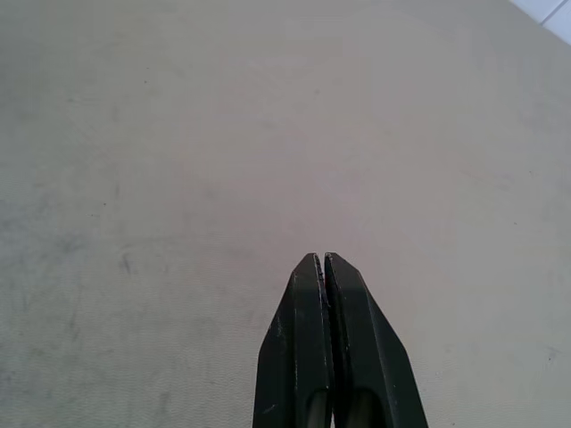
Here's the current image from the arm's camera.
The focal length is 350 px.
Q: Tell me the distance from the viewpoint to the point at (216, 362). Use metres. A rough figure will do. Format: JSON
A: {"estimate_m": 0.13}
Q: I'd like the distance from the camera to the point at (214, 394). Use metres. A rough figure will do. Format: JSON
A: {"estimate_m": 0.13}
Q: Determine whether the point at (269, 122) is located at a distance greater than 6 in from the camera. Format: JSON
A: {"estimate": true}
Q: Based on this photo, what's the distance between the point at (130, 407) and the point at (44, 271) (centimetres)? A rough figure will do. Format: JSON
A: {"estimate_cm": 6}
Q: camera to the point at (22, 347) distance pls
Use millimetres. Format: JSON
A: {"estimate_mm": 119}
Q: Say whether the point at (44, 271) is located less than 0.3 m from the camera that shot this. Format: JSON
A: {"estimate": true}
